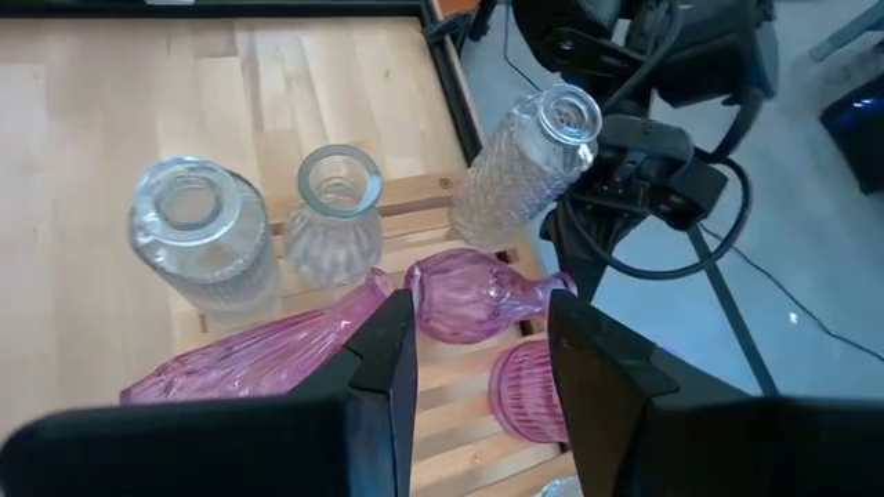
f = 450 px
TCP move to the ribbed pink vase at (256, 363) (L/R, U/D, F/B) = Left 0.123 meters / down 0.106 meters / forward 0.132 meters.
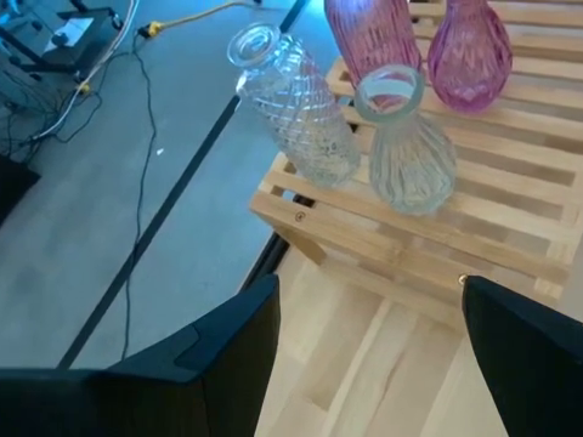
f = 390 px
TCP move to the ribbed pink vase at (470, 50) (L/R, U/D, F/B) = Right 0.082 meters / up 0.075 meters / forward 0.194 meters.
